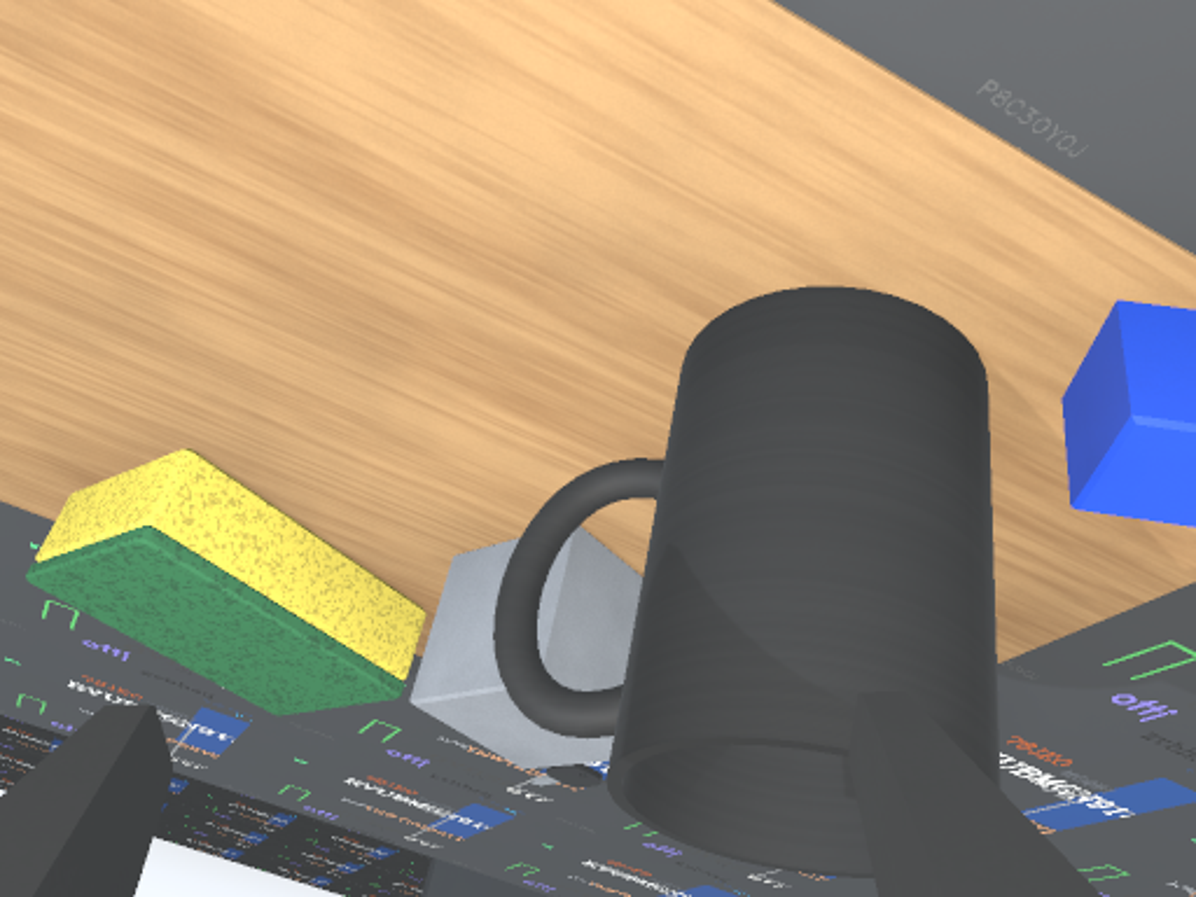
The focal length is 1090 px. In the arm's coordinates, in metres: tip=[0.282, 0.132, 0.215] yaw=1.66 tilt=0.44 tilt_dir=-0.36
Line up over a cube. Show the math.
Cube: pixel (1136, 416)
Going straight down, the gripper lands at: (659, 109)
Gap right in the image ≈ 0.096 m
Gap up in the image ≈ -0.033 m
Image right, in the arm's axes = (cos(yaw), sin(yaw)) = (cos(1.66), sin(1.66)) = (-0.089, 0.996)
Image up, in the arm's axes = (-sin(yaw), cos(yaw)) = (-0.996, -0.089)
Move = gap right * image right + gap up * image up = 0.096 * (-0.089, 0.996) + (-0.033) * (-0.996, -0.089) = (0.024, 0.099) m
New position = tip + move = (0.282, 0.132) + (0.024, 0.099) = (0.306, 0.231) m
Length of the move = sqrt(0.024^2 + 0.099^2) = 0.102 m
Lined up before moving (within 0.02 m)? 0.102 >= 0.02, so no
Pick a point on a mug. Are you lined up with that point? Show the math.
Mug: pixel (786, 575)
Going straight down, the gripper lands at: (659, 109)
Gap right in the image ≈ 0.036 m
Gap up in the image ≈ -0.040 m
Image right, in the arm's axes = (cos(yaw), sin(yaw)) = (cos(1.66), sin(1.66)) = (-0.089, 0.996)
Image up, in the arm's axes = (-sin(yaw), cos(yaw)) = (-0.996, -0.089)
Move = gap right * image right + gap up * image up = 0.036 * (-0.089, 0.996) + (-0.040) * (-0.996, -0.089) = (0.037, 0.039) m
New position = tip + move = (0.282, 0.132) + (0.037, 0.039) = (0.319, 0.171) m
Length of the move = sqrt(0.037^2 + 0.039^2) = 0.054 m
Lined up (within 0.02 m)? 0.054 >= 0.02, so no
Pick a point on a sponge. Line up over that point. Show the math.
Sponge: pixel (230, 587)
Going straight down, the gripper lands at: (659, 109)
Gap right in the image ≈ -0.122 m
Gap up in the image ≈ -0.168 m
Image right, in the arm's axes = (cos(yaw), sin(yaw)) = (cos(1.66), sin(1.66)) = (-0.089, 0.996)
Image up, in the arm's axes = (-sin(yaw), cos(yaw)) = (-0.996, -0.089)
Move = gap right * image right + gap up * image up = -0.122 * (-0.089, 0.996) + (-0.168) * (-0.996, -0.089) = (0.178, -0.107) m
New position = tip + move = (0.282, 0.132) + (0.178, -0.107) = (0.460, 0.025) m
Length of the move = sqrt(0.178^2 + (-0.107)^2) = 0.208 m
Lined up before moving (within 0.02 m)? 0.208 >= 0.02, so no
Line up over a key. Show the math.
Key: pixel (571, 776)
Going straight down, the gripper lands at: (659, 109)
Gap right in the image ≈ -0.026 m
Gap up in the image ≈ -0.381 m
Image right, in the arm's axes = (cos(yaw), sin(yaw)) = (cos(1.66), sin(1.66)) = (-0.089, 0.996)
Image up, in the arm's axes = (-sin(yaw), cos(yaw)) = (-0.996, -0.089)
Move = gap right * image right + gap up * image up = -0.026 * (-0.089, 0.996) + (-0.381) * (-0.996, -0.089) = (0.382, 0.008) m
New position = tip + move = (0.282, 0.132) + (0.382, 0.008) = (0.664, 0.140) m
Length of the move = sqrt(0.382^2 + 0.008^2) = 0.382 m
Lined up before moving (within 0.02 m)? 0.382 >= 0.02, so no
